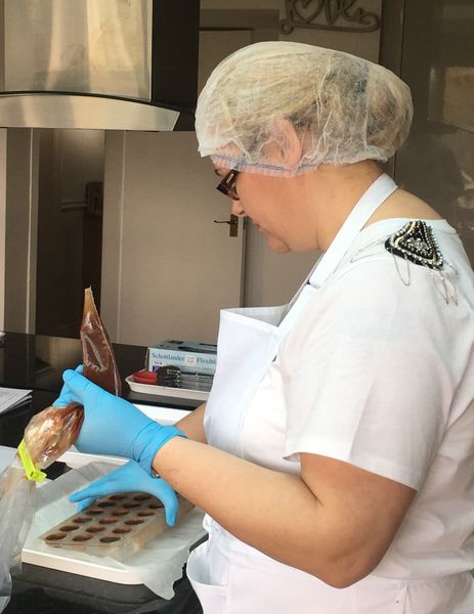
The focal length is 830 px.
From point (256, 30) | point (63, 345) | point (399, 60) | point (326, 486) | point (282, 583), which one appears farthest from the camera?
point (256, 30)

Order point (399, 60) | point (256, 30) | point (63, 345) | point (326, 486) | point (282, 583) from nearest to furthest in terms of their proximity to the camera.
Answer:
point (326, 486) < point (282, 583) < point (63, 345) < point (399, 60) < point (256, 30)

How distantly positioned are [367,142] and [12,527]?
2.33 ft

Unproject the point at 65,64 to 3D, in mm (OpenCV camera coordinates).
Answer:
(-420, -591, 2023)

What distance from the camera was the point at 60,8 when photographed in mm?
2043

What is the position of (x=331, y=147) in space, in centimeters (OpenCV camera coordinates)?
(11, -19, 100)

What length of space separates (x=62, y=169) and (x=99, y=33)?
14.2 feet

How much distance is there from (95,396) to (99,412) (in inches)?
1.4

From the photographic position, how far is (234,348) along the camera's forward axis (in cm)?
117

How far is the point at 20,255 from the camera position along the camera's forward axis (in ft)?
14.6

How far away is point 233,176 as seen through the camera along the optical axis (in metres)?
1.11

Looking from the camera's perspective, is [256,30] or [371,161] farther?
[256,30]

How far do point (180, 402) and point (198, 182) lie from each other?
272 cm

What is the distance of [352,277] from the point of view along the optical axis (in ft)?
2.98

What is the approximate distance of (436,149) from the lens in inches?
142

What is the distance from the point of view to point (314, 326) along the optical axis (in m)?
0.92

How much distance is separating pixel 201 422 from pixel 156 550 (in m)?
0.25

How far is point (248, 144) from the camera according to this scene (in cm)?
105

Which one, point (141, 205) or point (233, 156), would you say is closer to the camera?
point (233, 156)

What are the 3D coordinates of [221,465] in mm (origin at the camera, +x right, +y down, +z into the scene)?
(-18, 182, 952)

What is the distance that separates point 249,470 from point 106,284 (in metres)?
4.07

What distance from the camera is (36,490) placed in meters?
1.29

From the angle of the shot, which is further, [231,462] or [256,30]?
[256,30]
